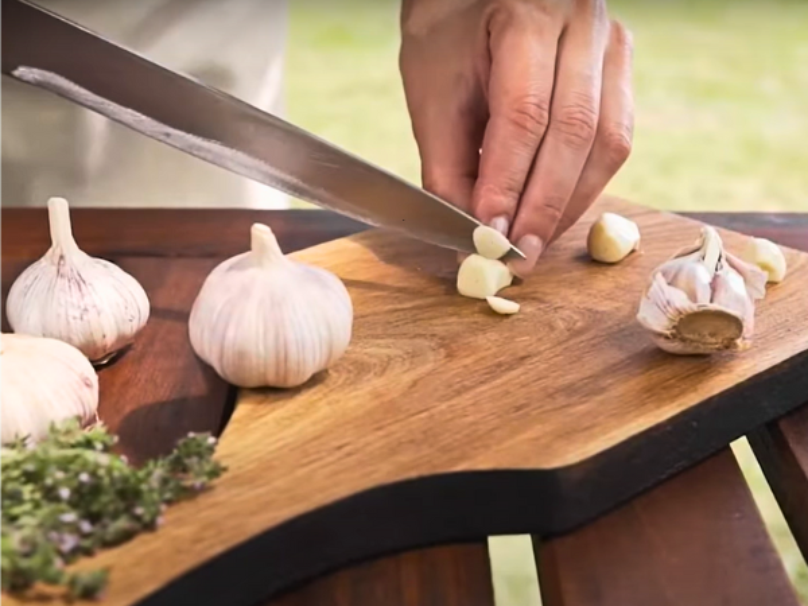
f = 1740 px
The chopped garlic piece near column 482, row 276 lies at roughly 67.5 centimetres from the camera.
The camera sees the point at column 692, row 423 at a depth of 59.6 centimetres.
The point at column 345, row 447 appears at a camera distance of 57.3 centimetres.
From the lens, the point at column 65, row 313 is about 61.2 centimetres away.
The distance from the camera to the point at column 365, row 428 comes out to 58.3 centimetres.
Straight-line distance, the chopped garlic piece near column 482, row 276 to the point at column 692, row 423: 11.6 centimetres.
